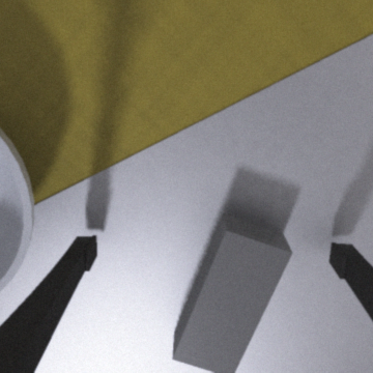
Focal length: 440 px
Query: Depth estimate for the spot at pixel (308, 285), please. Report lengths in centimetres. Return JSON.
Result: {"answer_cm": 20}
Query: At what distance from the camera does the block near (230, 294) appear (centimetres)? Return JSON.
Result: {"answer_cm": 18}
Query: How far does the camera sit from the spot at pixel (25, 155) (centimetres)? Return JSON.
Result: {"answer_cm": 18}
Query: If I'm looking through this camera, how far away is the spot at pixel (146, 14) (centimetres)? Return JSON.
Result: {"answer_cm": 16}
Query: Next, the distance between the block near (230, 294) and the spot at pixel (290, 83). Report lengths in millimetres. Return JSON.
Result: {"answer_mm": 87}
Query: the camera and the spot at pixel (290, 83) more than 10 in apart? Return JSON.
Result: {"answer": false}
